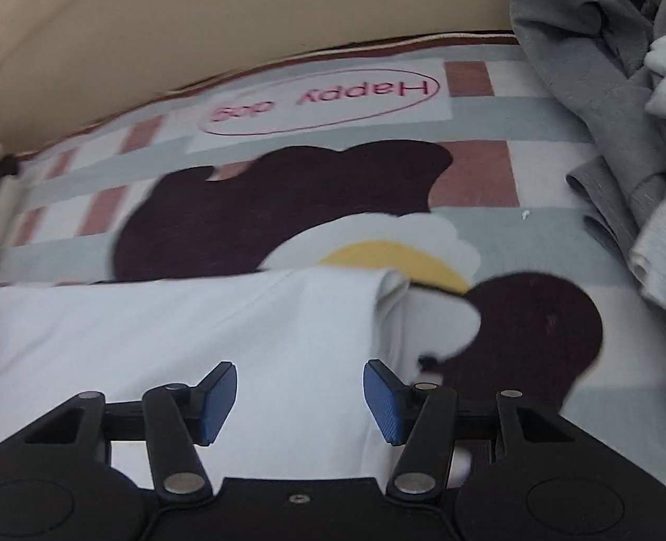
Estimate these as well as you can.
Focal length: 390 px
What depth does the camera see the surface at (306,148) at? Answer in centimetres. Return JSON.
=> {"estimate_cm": 31.8}
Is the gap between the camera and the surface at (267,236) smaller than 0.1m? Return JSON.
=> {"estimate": false}
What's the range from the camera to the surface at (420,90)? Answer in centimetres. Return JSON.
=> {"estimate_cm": 32.2}
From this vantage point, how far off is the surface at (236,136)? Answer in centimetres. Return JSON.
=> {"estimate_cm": 35.1}
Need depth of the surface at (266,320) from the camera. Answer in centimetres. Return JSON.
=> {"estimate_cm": 23.1}
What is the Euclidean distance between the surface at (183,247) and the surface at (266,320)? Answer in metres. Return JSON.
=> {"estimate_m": 0.113}
